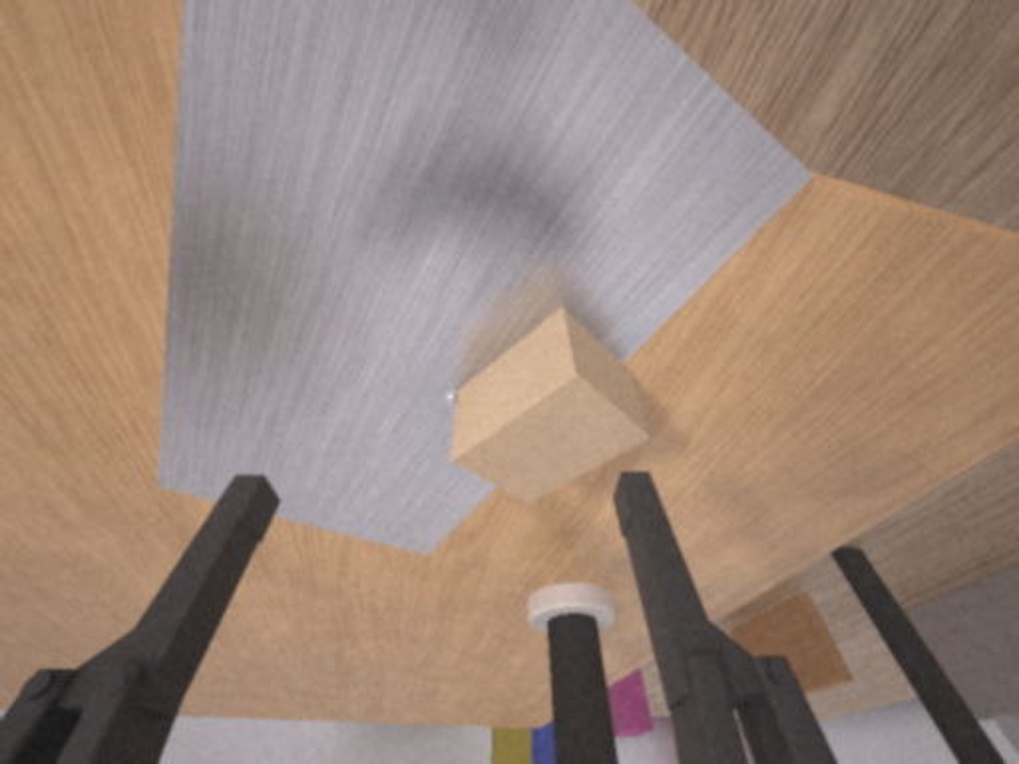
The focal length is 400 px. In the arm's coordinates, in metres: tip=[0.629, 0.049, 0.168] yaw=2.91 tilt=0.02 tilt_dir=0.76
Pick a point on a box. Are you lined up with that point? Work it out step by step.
Box: pixel (546, 410)
Going straight down, the gripper lands at: (467, 326)
Offset right in the image ≈ 0.036 m
Offset up in the image ≈ -0.008 m
Image right, in the arm's axes = (cos(yaw), sin(yaw)) = (cos(2.91), sin(2.91)) = (-0.973, 0.230)
Image up, in the arm's axes = (-sin(yaw), cos(yaw)) = (-0.230, -0.973)
Move = offset right × image right + offset up × image up = 0.036 × (-0.973, 0.230) + (-0.008) × (-0.230, -0.973) = (-0.033, 0.016) m
Goal = tip + move = (0.629, 0.049) + (-0.033, 0.016) = (0.596, 0.065) m
Distance to move = √((-0.033)² + 0.016²) = 0.037 m
Lined up (within 0.02 m)? 0.037 ≥ 0.02, so no
